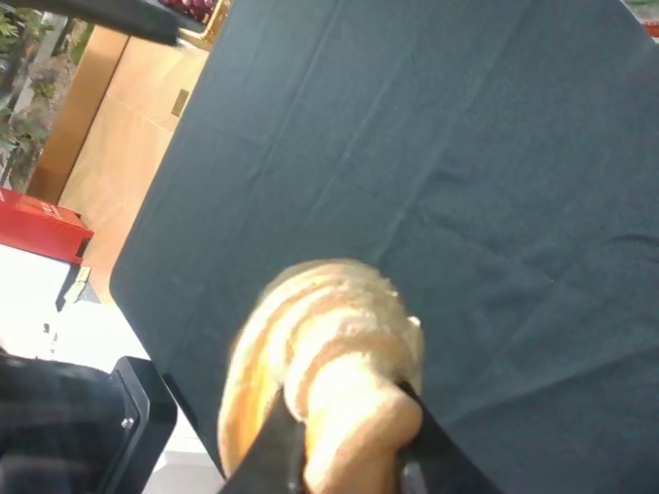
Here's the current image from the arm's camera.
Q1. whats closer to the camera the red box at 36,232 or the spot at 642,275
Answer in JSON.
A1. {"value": "spot at 642,275"}

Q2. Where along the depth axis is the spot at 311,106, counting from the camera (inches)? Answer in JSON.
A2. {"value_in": 19.3}

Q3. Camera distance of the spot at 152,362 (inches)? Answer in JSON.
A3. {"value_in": 21.3}

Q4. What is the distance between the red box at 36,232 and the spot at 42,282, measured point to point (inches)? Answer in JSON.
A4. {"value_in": 10.2}

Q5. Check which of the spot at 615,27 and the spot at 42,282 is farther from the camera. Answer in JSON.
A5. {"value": "spot at 42,282"}

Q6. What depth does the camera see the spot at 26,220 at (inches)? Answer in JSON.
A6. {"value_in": 113.7}

